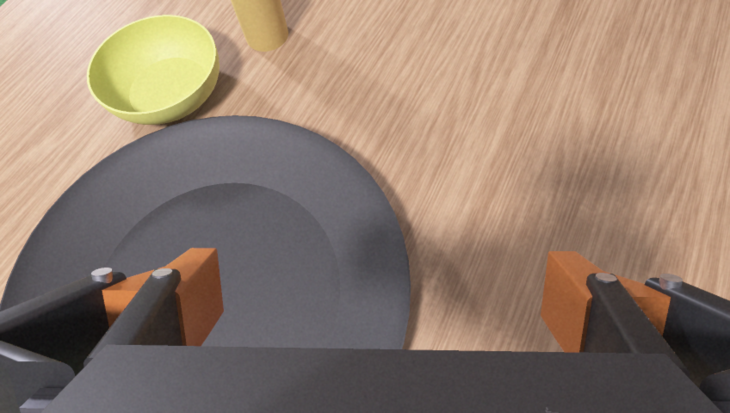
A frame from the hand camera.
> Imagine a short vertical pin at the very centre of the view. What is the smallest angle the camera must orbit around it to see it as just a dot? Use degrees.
~26 deg
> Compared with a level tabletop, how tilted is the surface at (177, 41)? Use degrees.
~52 deg
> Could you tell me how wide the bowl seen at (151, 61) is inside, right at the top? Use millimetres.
~93 millimetres
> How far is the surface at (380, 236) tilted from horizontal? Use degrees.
~27 deg
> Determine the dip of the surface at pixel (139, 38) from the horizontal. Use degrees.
~72 deg
